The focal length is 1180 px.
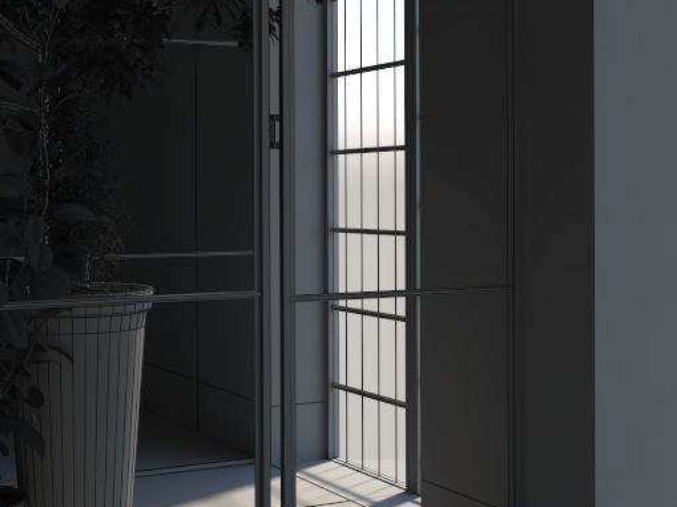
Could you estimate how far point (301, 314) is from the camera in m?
6.42

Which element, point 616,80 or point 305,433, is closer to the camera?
point 616,80

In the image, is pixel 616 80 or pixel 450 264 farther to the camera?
pixel 450 264

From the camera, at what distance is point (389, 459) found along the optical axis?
6.03 meters

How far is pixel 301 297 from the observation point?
3.76 m

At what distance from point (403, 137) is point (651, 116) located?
2.00 metres

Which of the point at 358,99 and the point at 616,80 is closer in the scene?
the point at 616,80

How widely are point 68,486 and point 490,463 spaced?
4.99ft

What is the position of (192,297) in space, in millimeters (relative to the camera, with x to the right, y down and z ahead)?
(-445, 133, 3566)

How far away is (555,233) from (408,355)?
1892mm

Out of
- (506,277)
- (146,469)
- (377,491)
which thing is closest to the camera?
(506,277)

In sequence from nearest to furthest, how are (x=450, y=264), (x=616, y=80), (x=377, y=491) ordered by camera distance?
(x=616, y=80)
(x=450, y=264)
(x=377, y=491)

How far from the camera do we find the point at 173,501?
18.4 ft

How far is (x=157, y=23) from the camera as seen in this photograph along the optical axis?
3.78m

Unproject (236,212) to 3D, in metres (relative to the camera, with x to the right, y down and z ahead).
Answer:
(-0.58, -0.23, 6.67)

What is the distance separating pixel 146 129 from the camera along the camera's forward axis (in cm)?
785

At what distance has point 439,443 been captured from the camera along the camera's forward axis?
4.64 m

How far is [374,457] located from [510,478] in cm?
200

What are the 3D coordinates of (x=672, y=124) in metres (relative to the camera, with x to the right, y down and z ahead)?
(1.11, -0.43, 4.01)

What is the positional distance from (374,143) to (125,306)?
2226mm

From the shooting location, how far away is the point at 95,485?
4.22 meters

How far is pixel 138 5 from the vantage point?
3702 millimetres

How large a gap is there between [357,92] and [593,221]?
2.56 metres
